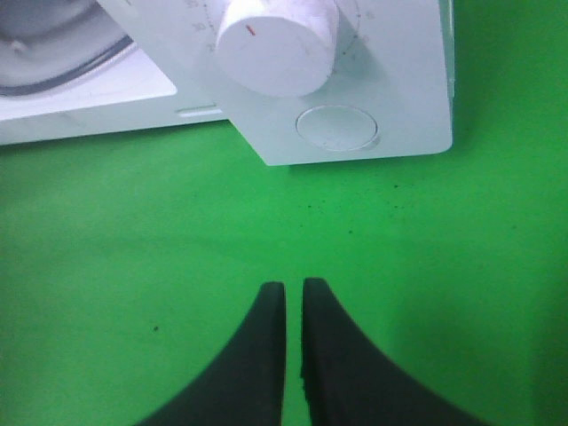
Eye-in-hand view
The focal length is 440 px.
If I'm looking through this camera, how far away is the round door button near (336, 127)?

About 18.1 centimeters.

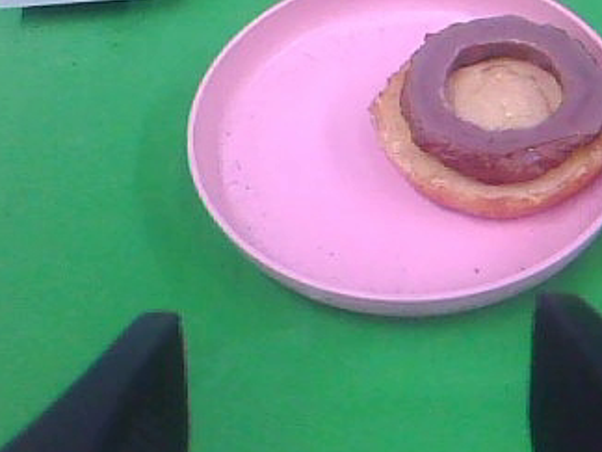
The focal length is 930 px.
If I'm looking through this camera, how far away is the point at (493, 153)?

About 40.2 centimeters.

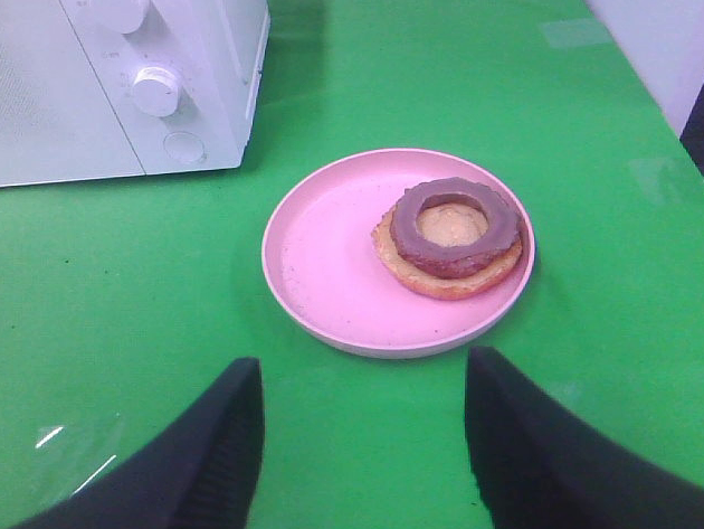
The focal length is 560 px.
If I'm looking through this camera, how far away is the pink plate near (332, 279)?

About 45.2 centimeters.

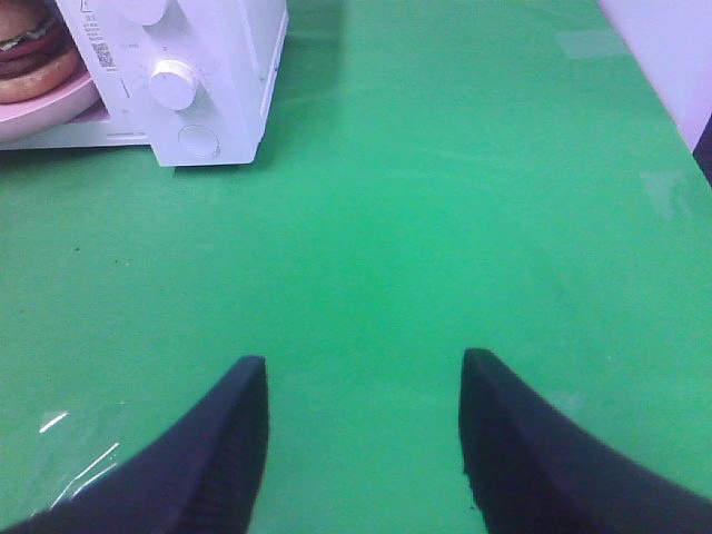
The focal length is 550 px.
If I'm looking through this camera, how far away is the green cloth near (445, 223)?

About 49.8 centimeters.

